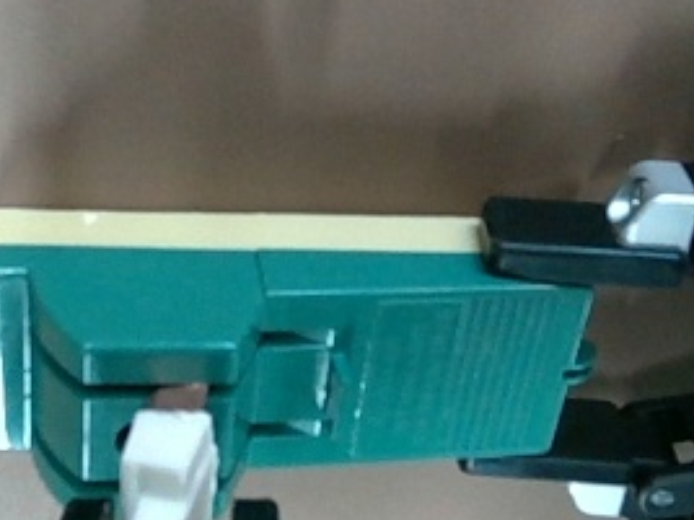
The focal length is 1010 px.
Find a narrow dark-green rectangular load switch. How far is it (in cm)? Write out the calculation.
Position in the image: (345, 337)
Endpoints: (284, 465), (288, 217)
Apparent size = √((288 − 284)² + (465 − 217)²) = 248 px
Actual size ≈ 4.9 cm
Distance from the camera = focal length × actual size ÷ apparent size = 1010 × 4.9 ÷ 248 = 20.0 cm
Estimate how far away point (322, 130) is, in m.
0.198
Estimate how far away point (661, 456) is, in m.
0.212
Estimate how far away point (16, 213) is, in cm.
19.3
